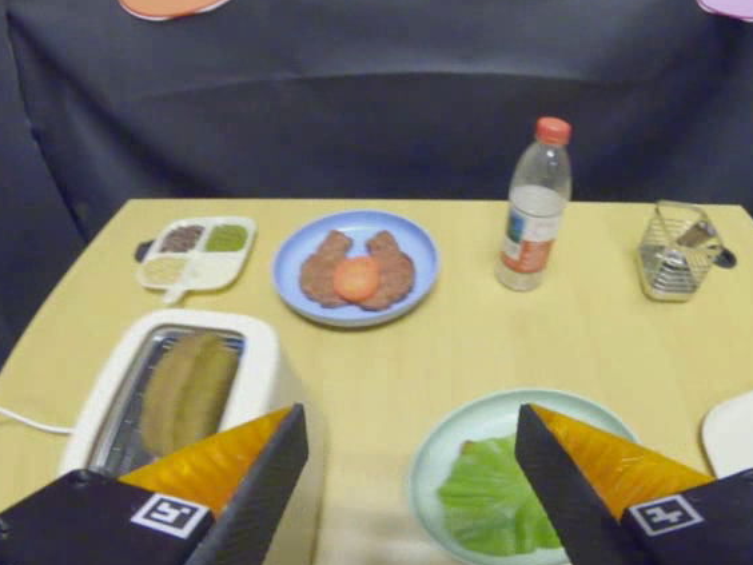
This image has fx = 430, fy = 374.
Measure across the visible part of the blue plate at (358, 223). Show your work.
Physical span ≈ 20.4 cm
Edges: (274, 269), (438, 269)
Span in pixels = 438 - 274 = 164 px
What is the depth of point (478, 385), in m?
0.40
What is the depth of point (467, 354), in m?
0.43
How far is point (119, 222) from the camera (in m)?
0.63
